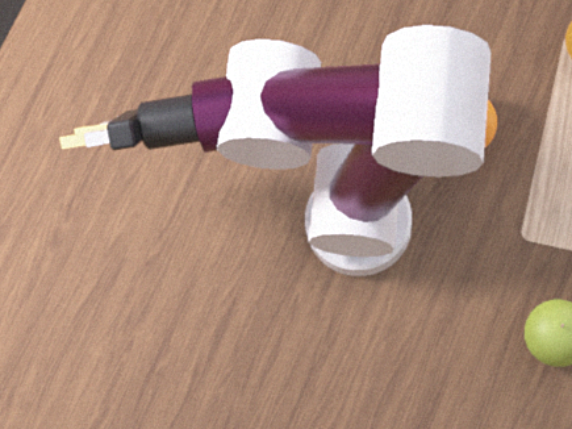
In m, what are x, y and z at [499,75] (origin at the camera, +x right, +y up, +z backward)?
(0.250, 0.163, -1.469)

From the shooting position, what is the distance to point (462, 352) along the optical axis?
138.0cm

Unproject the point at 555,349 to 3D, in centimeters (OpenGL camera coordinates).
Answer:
(28.4, -14.2, -131.1)

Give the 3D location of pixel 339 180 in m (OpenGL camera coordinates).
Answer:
(0.054, 0.034, -1.255)

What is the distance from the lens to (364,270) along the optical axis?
1389 mm

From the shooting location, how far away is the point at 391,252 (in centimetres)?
133.6

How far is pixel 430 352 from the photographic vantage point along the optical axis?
1383mm

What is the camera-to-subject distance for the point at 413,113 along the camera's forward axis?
1005 mm

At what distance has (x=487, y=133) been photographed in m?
1.395

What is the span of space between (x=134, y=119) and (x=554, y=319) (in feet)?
1.592

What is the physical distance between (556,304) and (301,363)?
288 millimetres

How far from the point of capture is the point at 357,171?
1.191 meters

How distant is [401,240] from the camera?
54.61 inches

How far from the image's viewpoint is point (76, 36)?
153.7 cm
